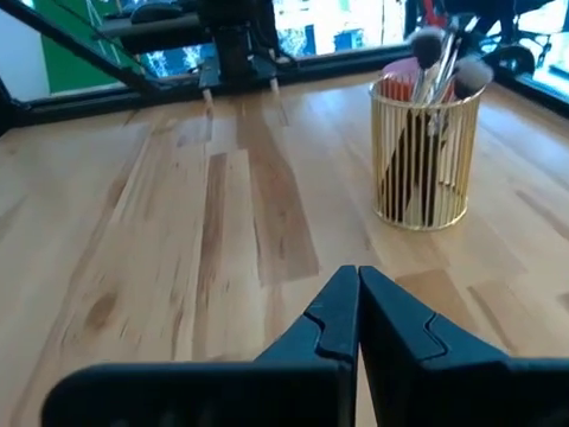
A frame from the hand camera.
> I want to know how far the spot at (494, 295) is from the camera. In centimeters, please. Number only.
22.6
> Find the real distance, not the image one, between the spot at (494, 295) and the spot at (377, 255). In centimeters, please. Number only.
8.2
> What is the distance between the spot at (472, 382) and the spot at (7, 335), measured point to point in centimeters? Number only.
30.8
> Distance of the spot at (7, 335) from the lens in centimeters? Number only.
26.8
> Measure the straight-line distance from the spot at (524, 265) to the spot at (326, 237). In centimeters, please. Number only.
14.2
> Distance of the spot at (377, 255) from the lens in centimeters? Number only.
27.3
